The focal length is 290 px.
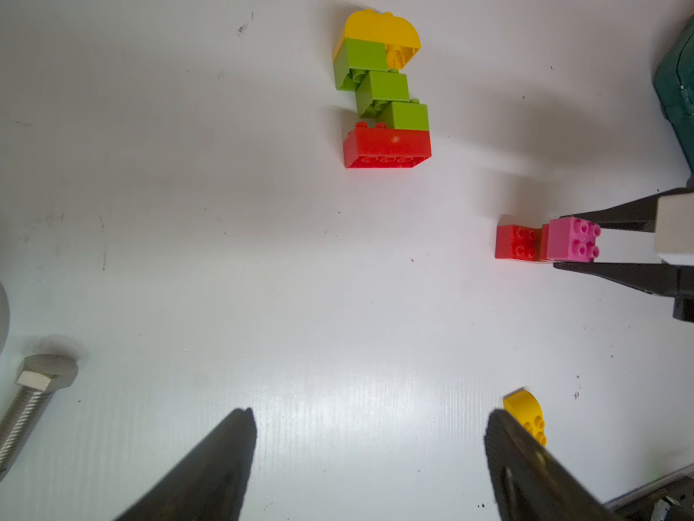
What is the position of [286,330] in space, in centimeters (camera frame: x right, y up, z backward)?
(-4.4, -4.9, -22.4)

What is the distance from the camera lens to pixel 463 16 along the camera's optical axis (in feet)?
0.903

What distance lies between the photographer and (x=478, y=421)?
279mm

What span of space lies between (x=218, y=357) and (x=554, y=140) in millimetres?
394

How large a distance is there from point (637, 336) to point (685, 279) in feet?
0.776

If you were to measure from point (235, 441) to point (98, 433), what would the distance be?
165mm

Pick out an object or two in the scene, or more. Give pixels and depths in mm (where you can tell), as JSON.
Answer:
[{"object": "steel bolt", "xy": [18, 419]}, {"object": "pink square brick", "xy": [573, 240], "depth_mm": 239}, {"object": "red oblong brick", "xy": [387, 146], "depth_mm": 215}]

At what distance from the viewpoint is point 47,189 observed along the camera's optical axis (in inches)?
7.21

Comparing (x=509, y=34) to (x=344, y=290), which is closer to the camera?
(x=344, y=290)

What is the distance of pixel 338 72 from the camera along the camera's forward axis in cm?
22.7

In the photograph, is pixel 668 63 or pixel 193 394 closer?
pixel 193 394

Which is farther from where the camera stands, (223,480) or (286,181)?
(286,181)

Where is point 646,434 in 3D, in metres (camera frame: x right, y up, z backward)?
(0.420, -0.227, -0.370)

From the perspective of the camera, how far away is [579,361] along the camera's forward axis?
32.6cm

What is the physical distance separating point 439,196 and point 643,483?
0.486 meters

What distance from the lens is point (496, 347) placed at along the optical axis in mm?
287

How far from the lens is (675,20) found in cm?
39.5

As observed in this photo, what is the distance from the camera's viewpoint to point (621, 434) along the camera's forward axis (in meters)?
0.353
